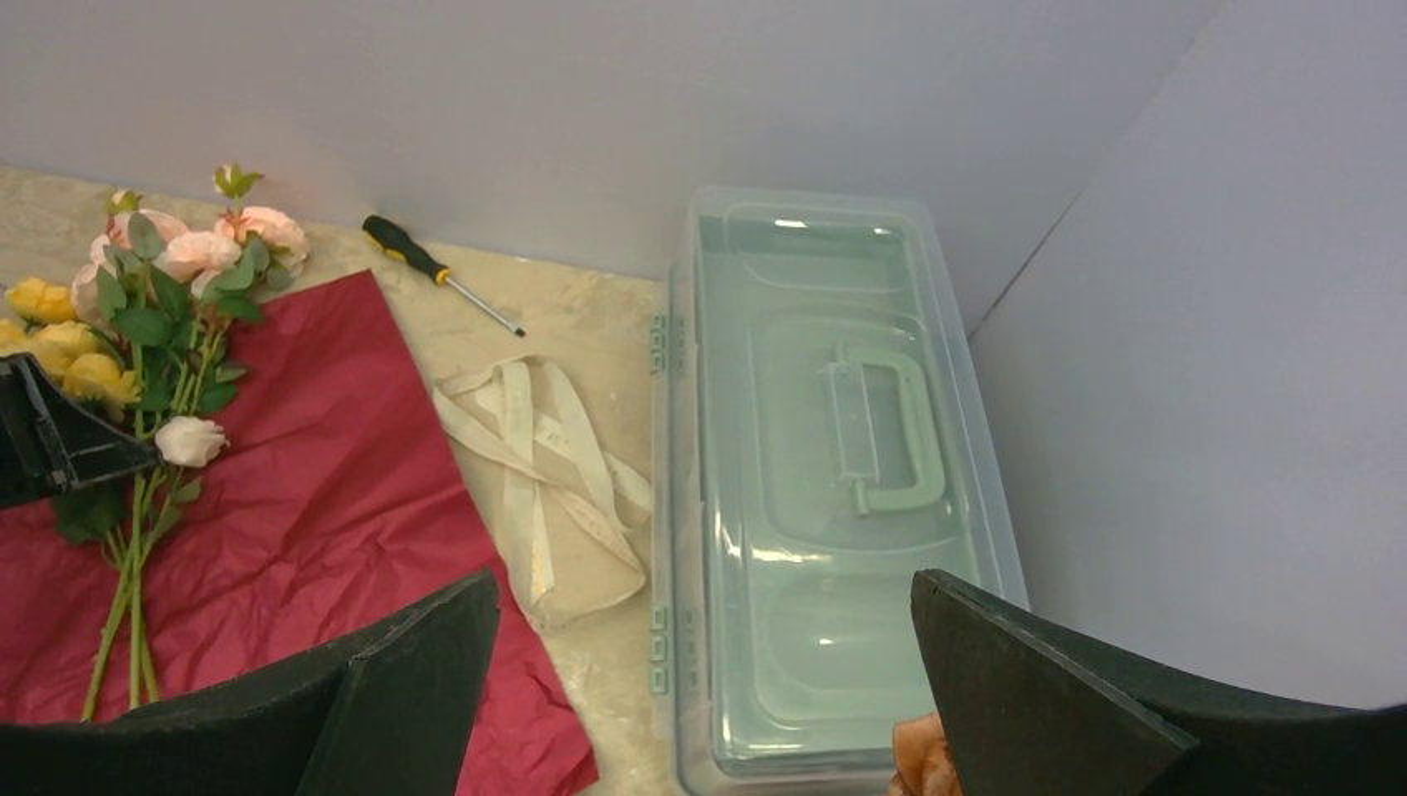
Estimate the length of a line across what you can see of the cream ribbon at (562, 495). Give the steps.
Physical size ≈ 24.3 cm
Opposite edges: (506, 361), (609, 605)
Apparent size = √((609 - 506)² + (605 - 361)²) = 265 px
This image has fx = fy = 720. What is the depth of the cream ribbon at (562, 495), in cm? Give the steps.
Depth = focal length × physical size / apparent size = 720 × 24.3 / 265 = 66.0 cm
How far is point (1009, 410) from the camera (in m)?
0.664
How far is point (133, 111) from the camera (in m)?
0.644
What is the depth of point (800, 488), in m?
0.429
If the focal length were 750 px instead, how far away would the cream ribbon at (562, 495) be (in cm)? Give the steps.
Depth = focal length × physical size / apparent size = 750 × 24.3 / 265 = 68.8 cm
